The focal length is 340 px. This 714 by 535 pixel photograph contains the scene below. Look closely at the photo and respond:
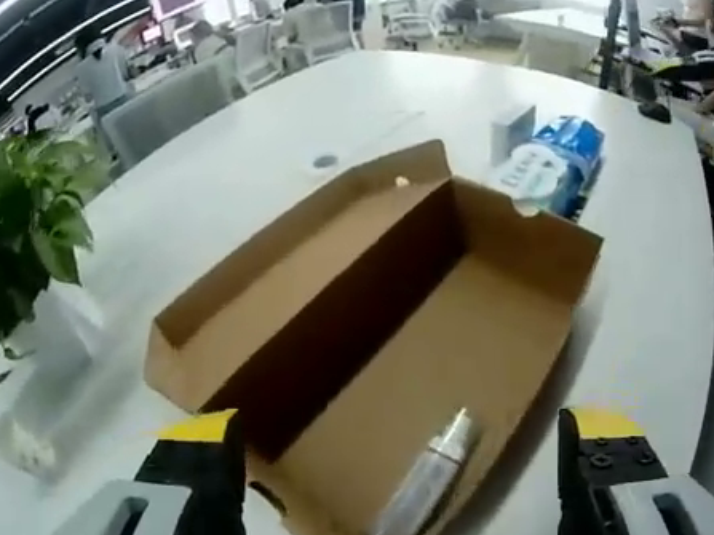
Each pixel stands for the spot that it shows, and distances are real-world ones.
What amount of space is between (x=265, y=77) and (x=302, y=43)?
18.11 inches

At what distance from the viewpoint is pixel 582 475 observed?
0.060 meters

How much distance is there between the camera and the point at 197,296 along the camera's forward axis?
1.067ft

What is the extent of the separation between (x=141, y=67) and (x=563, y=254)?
578.6 cm

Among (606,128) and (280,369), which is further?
(606,128)

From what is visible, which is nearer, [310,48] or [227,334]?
[227,334]

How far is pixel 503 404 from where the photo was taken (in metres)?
0.235

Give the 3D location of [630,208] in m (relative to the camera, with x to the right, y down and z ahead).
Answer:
(0.371, -0.083, 0.348)

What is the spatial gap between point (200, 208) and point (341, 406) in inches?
16.25

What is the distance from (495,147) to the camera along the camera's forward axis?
447 millimetres

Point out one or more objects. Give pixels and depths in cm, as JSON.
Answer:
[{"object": "brown cardboard shoe box", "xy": [396, 328], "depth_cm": 30.4}, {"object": "blue wipe packs", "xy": [551, 162], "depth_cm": 32.3}]

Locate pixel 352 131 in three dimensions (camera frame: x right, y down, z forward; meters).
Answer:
(-0.013, -0.250, 0.591)

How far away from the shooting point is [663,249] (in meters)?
0.292

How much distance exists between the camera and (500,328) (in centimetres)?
28.1

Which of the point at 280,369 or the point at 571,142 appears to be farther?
the point at 571,142

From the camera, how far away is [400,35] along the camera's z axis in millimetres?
3254

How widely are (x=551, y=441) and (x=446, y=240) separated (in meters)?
0.213

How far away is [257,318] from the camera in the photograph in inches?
12.29
